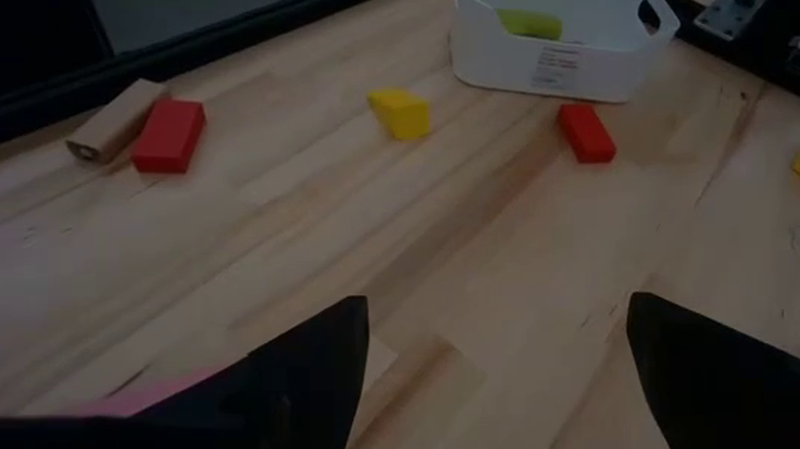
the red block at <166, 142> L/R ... Left.
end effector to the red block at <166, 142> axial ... 22.7 centimetres.
